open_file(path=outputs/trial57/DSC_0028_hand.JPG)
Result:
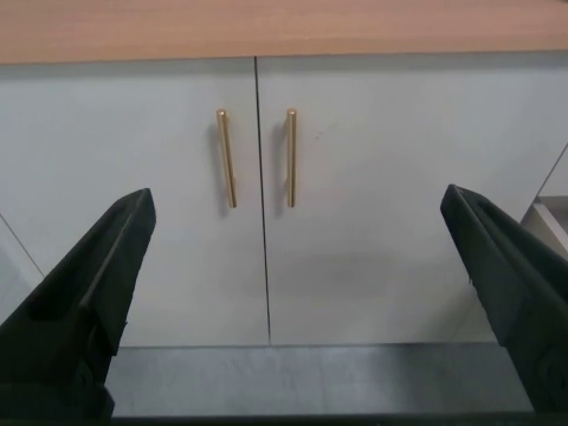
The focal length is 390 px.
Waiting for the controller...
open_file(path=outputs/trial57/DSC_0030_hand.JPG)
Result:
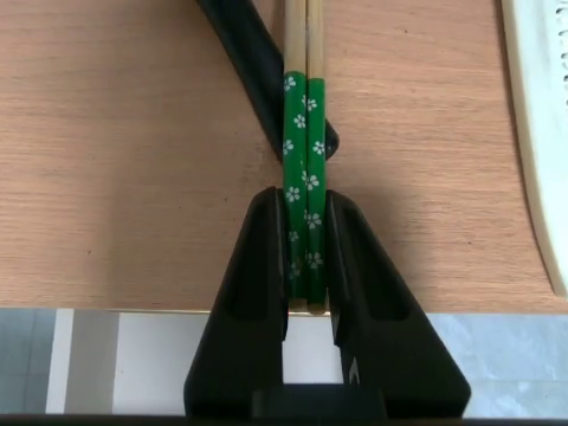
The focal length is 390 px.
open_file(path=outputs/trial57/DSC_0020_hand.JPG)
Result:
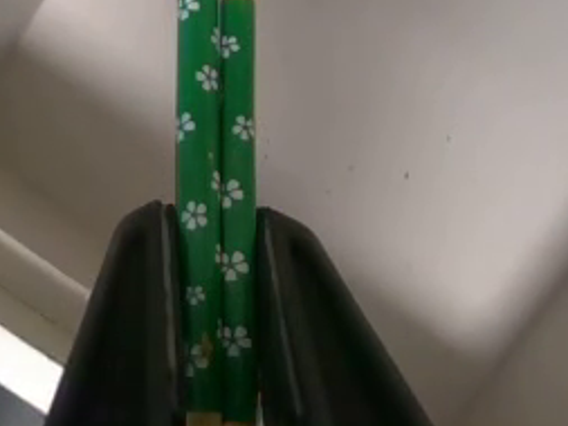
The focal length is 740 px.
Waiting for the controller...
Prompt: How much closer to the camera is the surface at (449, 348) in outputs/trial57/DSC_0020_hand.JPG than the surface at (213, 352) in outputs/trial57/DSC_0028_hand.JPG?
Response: 57.8 cm

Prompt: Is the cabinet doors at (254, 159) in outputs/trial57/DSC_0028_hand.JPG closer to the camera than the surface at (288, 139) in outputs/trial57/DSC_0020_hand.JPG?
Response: no

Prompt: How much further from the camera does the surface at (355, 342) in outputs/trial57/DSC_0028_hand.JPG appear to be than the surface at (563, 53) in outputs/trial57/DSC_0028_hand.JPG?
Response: approximately 47.7 cm

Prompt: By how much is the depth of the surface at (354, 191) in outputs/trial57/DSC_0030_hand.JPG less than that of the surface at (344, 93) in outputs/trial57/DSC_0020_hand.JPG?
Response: 24.2 cm

